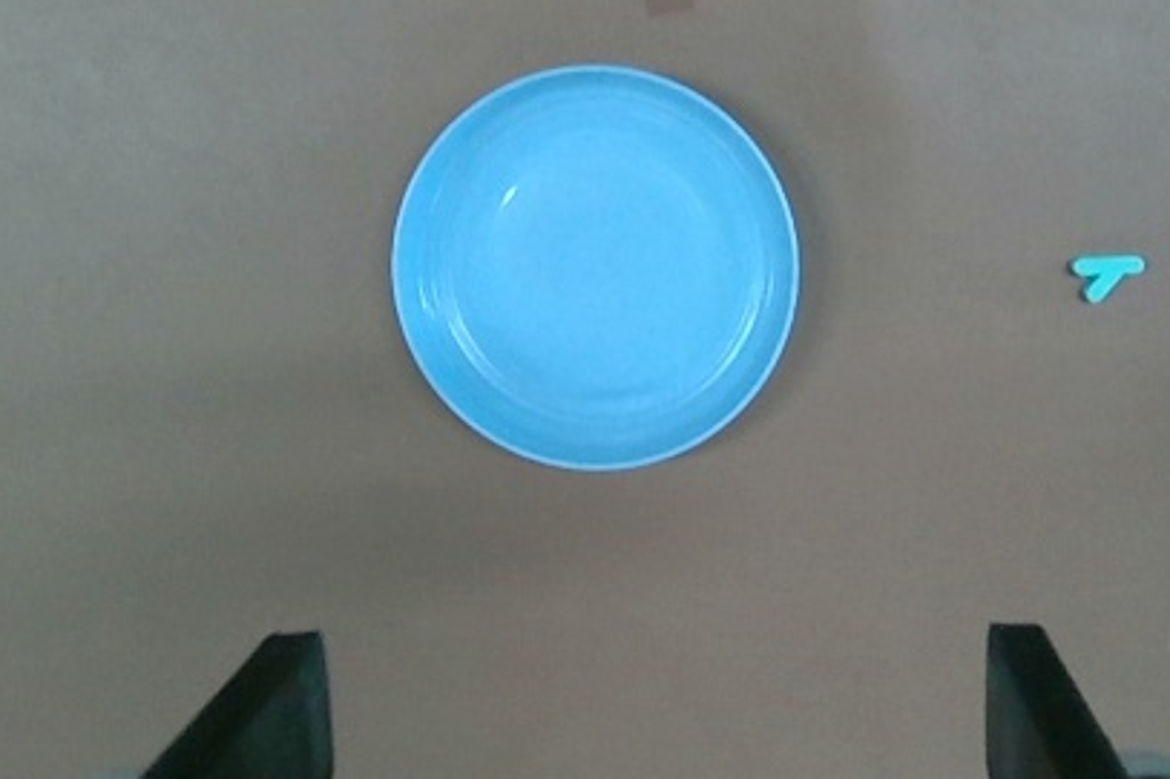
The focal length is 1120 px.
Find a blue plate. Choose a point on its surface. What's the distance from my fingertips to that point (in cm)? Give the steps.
Where the fingertips would meet: pixel (663, 649), depth ≈ 16.4 cm
Blue plate: pixel (593, 237), depth ≈ 56.1 cm
Forward = object depth - fingertip depth = 56.1 - 16.4 = 39.7 cm
Right of the fingertips ≈ -6.0 cm
Down from the fingertips ≈ -5.8 cm
Total distance = √(forward² + right² + down²) = √(39.7² + (-6.0)² + (-5.8)²) = 40.6 cm
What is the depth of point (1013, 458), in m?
0.57
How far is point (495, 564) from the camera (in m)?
0.58
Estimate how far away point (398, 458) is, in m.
0.58
